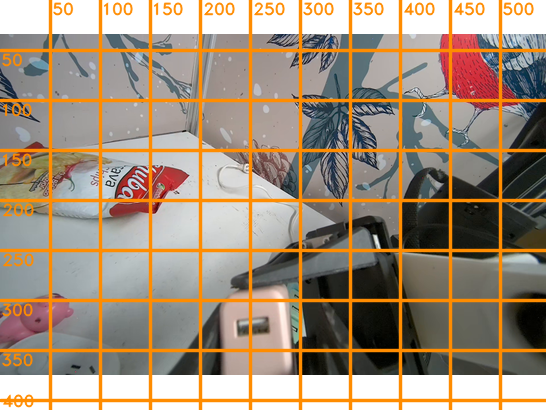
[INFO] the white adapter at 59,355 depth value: 0.184 m
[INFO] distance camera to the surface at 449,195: 0.152 m
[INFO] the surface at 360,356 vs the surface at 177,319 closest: the surface at 360,356
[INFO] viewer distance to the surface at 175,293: 0.290 m
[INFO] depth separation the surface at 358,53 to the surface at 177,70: 0.129 m
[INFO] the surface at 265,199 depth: 0.589 m
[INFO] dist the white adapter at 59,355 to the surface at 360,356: 0.280 m
